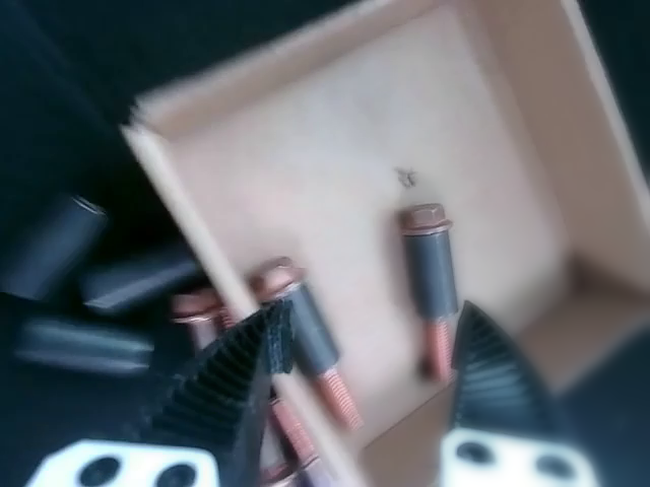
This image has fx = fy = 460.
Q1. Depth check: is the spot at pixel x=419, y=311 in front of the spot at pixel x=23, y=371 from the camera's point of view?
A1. no

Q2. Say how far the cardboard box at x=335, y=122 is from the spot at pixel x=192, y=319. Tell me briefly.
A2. Close to 0.099 m.

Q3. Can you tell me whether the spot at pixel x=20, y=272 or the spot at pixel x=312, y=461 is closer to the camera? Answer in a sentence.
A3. The spot at pixel x=20, y=272 is nearer the lens.

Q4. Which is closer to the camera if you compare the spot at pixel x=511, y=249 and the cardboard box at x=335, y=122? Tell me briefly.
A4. Looks like the cardboard box at x=335, y=122.

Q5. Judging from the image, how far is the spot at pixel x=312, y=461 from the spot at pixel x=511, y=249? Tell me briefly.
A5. About 0.134 m, straight-line.

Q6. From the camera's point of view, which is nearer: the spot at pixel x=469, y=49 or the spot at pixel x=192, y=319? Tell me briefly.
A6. Going with the spot at pixel x=192, y=319.

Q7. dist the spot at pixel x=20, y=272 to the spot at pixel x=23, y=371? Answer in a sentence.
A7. My estimate is 0.039 m.

